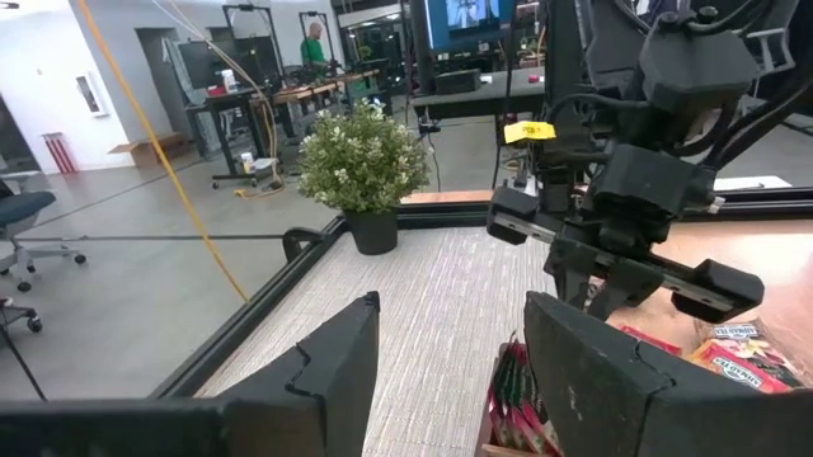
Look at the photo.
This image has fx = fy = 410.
Is the potted plant at (362, 160) inside 36 in of the manipulator's finger tips?
1: Yes
2: No
=> 1
